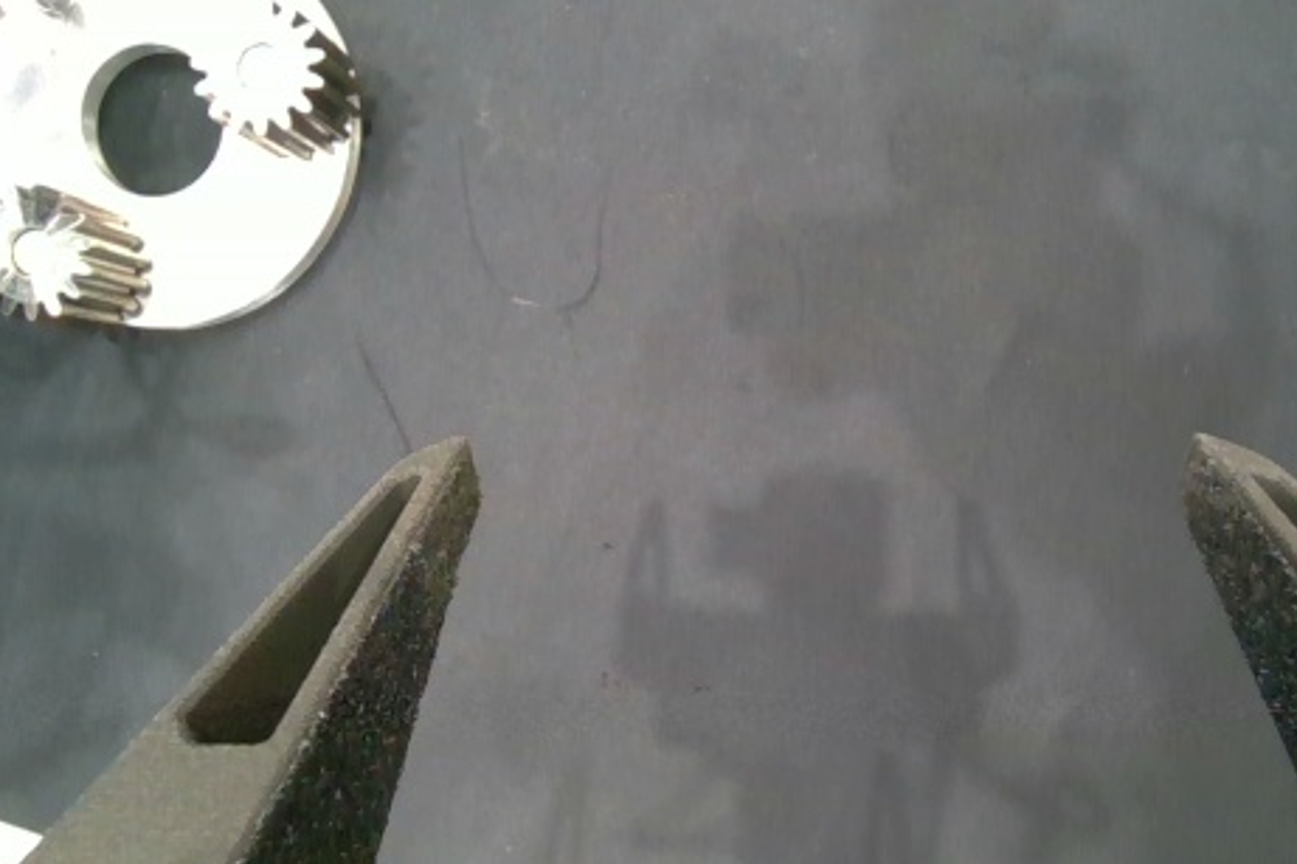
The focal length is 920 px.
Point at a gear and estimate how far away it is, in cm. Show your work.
Pixel: (52, 249)
Edge pixels: (54, 317), (59, 193)
Size in the image = √((59 − 54)² + (317 − 193)²) = 124 px
True size ≈ 3.9 cm
Depth = focal length × true size / size in the image = 920 × 3.9 / 124 = 28.9 cm
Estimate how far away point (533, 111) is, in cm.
30.8
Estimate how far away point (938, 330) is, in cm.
30.3
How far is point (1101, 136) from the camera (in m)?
0.298
